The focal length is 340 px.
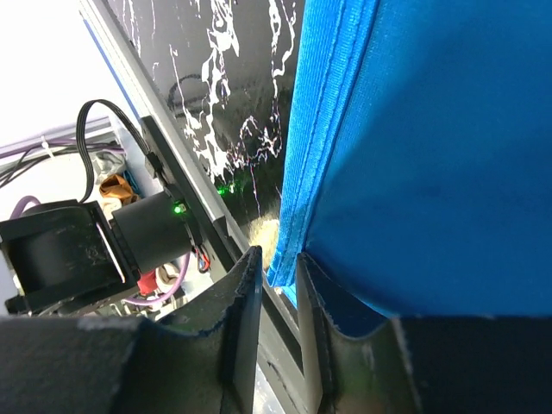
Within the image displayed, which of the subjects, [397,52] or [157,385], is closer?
[157,385]

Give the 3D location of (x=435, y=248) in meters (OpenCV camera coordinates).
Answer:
(0.039, 0.010, 0.084)

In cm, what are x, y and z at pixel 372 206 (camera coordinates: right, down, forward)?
(2.6, -0.1, 9.6)

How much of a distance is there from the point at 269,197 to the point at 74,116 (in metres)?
0.539

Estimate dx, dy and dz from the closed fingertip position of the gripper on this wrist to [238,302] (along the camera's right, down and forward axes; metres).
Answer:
(-0.009, 0.005, -0.058)

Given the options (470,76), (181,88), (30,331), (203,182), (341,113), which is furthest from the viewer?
(203,182)

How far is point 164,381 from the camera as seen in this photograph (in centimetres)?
4.7

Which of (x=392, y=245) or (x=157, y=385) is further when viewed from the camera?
(x=392, y=245)

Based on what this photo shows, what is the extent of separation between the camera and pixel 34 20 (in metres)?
0.402

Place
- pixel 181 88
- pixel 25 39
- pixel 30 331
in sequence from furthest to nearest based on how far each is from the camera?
pixel 25 39, pixel 181 88, pixel 30 331

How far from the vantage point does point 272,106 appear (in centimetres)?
13.7

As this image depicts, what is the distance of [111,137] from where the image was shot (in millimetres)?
600

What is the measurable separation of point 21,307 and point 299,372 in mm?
195

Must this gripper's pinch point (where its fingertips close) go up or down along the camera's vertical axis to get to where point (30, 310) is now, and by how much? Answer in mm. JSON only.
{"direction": "down", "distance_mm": 46}

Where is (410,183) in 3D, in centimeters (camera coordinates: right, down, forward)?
(3.2, -0.7, 8.3)

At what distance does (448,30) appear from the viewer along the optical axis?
6.3 centimetres

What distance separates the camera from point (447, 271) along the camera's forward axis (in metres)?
0.084

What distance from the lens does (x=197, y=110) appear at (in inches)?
8.30

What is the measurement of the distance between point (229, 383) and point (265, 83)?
107 millimetres

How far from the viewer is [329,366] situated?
0.068 m

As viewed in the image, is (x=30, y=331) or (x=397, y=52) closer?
(x=30, y=331)

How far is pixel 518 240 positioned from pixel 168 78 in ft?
0.749

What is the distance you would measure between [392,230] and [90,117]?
2.043 feet

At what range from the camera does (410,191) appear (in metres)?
0.084

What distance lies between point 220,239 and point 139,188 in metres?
0.405

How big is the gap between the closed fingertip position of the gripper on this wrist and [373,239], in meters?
0.058

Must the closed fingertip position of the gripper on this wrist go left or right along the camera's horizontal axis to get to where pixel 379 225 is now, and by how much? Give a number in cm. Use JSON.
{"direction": "right", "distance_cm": 3.0}
